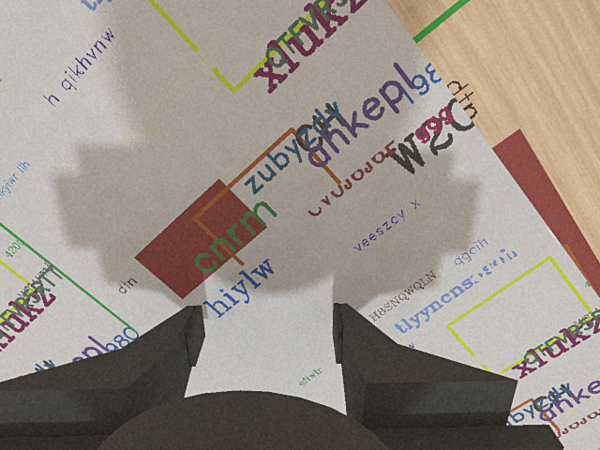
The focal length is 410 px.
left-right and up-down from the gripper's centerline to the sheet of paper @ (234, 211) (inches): left: 0.3, then up: 1.3
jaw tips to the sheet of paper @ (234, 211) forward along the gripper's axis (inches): 0.2
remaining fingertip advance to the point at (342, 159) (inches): 0.2
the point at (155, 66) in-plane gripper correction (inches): left: 1.0, then up: 2.9
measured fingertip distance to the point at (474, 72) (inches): 3.6
